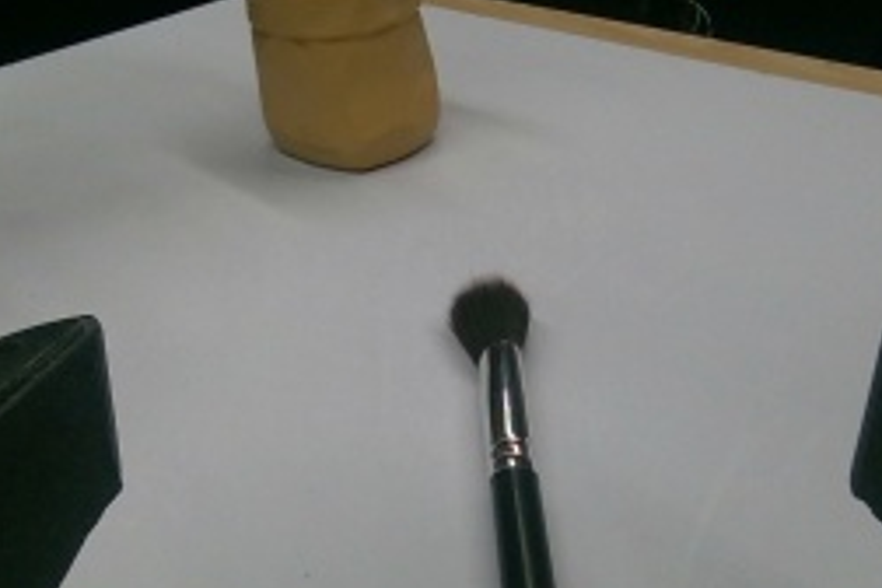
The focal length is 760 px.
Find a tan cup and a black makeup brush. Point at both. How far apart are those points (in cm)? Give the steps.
Tan cup: at (348, 89), depth ~ 32.1 cm
Black makeup brush: at (488, 316), depth ~ 22.7 cm
Difference in the image plane ~ 10.9 cm
Depth difference = 32.1 - 22.7 = 9.4 cm
Straight-line distance = sqrt(difference in the image plane**2 + depth difference**2) = sqrt(10.9**2 + 9.4**2) = 14.4 cm
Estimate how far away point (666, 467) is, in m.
0.197
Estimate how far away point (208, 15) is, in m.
0.563
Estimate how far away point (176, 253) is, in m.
0.297
